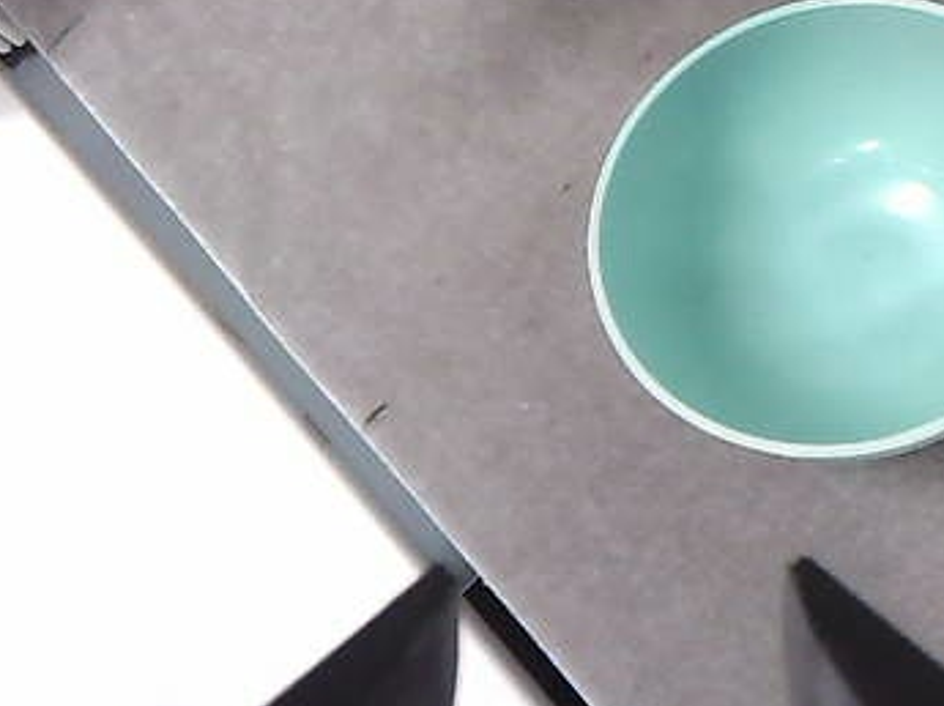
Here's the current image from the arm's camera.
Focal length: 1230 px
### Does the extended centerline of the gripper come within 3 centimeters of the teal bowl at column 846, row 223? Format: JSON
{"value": false}

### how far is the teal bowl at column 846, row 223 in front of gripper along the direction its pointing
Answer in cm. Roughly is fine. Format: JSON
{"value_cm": 23}

